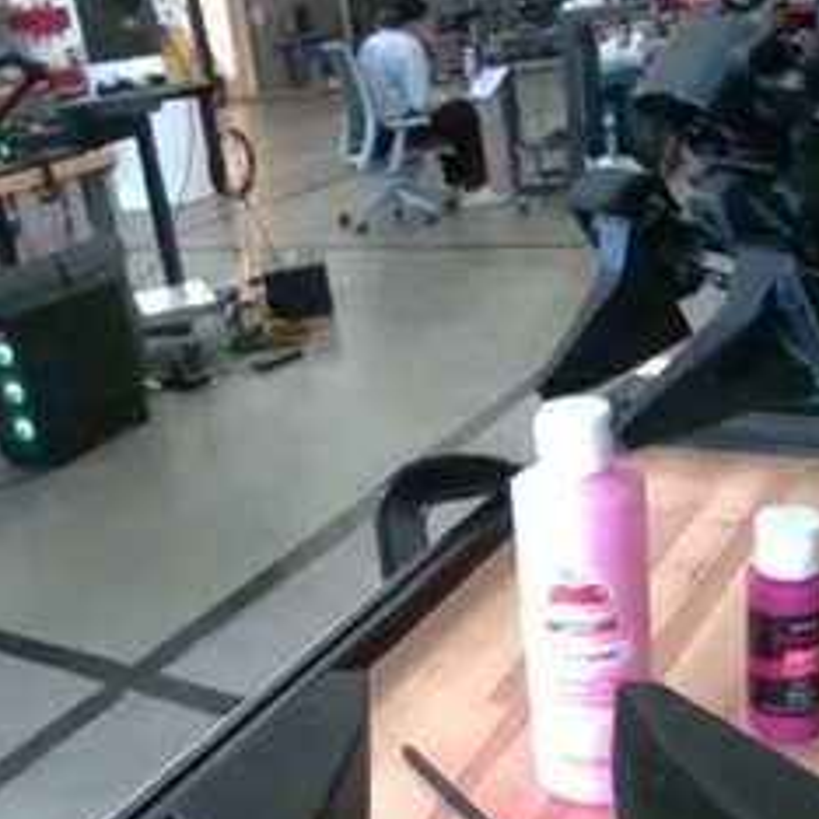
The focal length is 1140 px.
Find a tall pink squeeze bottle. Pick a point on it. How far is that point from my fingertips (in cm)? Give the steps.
Where the fingertips would meet: at (497, 750), depth: about 11.0 cm
Tall pink squeeze bottle: at (582, 491), depth: about 40.5 cm
Ahead = object depth - fingertip depth = 40.5 - 11.0 = 29.5 cm
Right of the fingertips: about 5.8 cm
Down from the fingertips: about -4.1 cm
Straight-line distance = sqrt(ahead^2 + right^2 + down^2) = sqrt(29.5^2 + 5.8^2 + (-4.1)^2) = 30.3 cm
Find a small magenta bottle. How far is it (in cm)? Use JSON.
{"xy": [792, 600], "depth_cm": 45.0}
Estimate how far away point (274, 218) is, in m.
5.834
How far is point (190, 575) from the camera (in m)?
2.725
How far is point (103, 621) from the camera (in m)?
2.567
